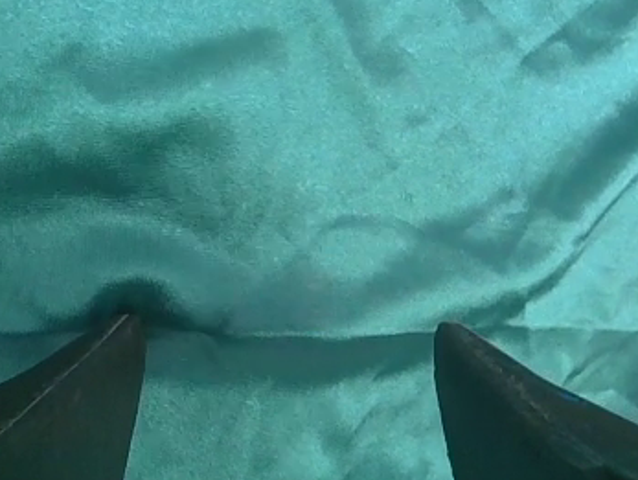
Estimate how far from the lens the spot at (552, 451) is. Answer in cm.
8.4cm
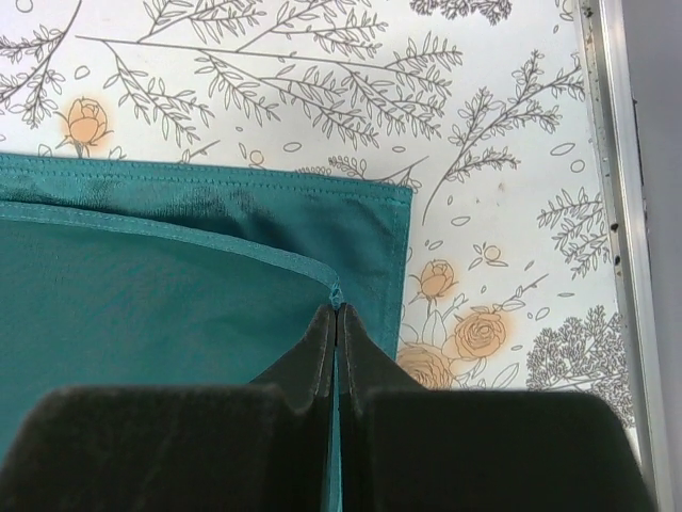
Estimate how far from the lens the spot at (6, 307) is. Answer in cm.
19.7cm
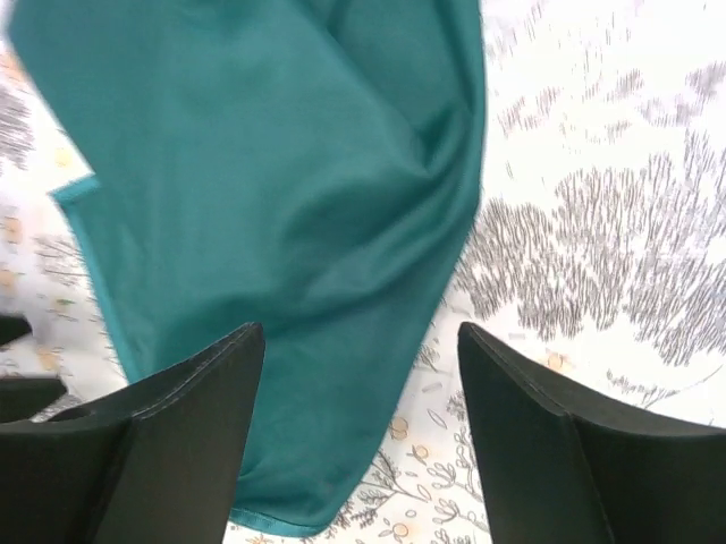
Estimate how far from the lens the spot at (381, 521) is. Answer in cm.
26.4cm
